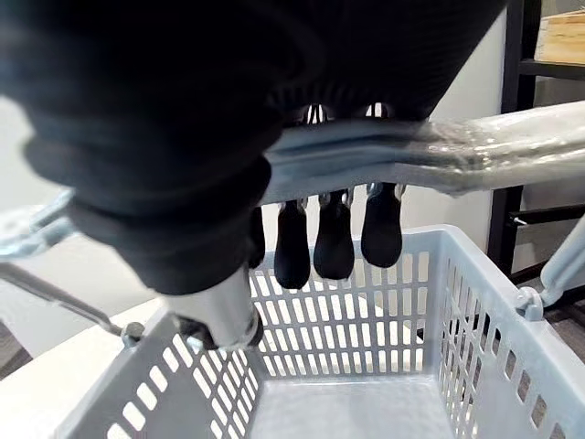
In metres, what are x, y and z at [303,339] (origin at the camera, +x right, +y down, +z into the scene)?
(0.023, 0.141, 0.356)

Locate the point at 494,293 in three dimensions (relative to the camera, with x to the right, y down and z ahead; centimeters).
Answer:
(14.3, 4.3, 19.0)

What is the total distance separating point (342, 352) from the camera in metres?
0.357

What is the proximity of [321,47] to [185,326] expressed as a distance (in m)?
0.097

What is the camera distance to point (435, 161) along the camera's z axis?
89 millimetres

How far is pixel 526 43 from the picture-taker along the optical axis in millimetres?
622

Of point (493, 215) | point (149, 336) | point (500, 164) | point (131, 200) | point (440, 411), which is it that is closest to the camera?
point (131, 200)

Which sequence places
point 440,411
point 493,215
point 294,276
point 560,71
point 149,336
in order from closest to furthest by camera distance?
point 294,276 < point 149,336 < point 440,411 < point 560,71 < point 493,215

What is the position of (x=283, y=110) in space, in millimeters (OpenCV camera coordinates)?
(0, -33, 76)

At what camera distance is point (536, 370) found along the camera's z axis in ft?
0.496

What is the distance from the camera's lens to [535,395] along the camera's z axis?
0.152 metres

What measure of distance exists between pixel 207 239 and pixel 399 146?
0.067 metres

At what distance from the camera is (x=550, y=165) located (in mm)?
82

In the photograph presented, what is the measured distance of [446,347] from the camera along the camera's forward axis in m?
0.293

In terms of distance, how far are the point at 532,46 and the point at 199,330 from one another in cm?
92.7

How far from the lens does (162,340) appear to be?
0.238 metres

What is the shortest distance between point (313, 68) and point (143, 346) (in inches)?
9.28

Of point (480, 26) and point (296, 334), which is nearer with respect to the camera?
point (480, 26)

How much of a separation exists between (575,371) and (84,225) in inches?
8.35

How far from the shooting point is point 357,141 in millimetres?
91

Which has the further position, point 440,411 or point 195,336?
point 440,411

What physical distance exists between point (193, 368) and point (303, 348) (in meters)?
0.144

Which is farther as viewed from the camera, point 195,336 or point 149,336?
point 149,336
